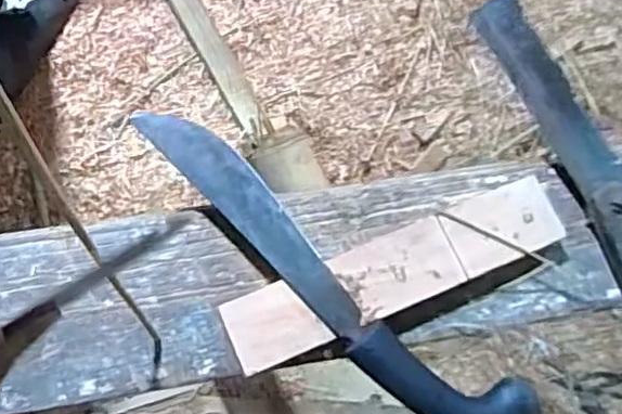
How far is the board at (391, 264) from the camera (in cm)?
51.7
